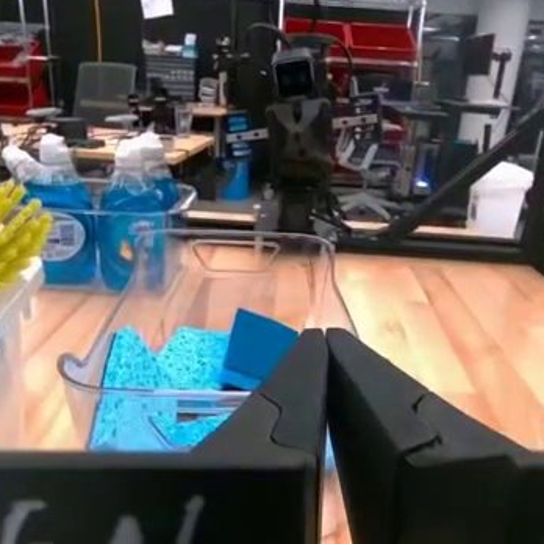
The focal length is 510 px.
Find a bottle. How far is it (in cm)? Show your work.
Location: (53, 185)
Endpoints: (45, 137), (78, 284)
Apparent size = √((78 − 45)² + (284 − 137)²) = 151 px
Physical size ≈ 16.6 cm
Distance from the camera = focal length × physical size ÷ apparent size = 510 × 16.6 ÷ 151 = 56.1 cm
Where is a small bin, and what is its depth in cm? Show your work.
Location: (380, 41)
Endpoints: (353, 40), (415, 43)
Apparent size = √((415 − 353)² + (43 − 40)²) = 62 px
Physical size ≈ 50.2 cm
Distance from the camera = focal length × physical size ÷ apparent size = 510 × 50.2 ÷ 62 = 412.9 cm
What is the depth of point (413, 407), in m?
0.069
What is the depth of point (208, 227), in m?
0.803
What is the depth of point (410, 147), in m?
4.051
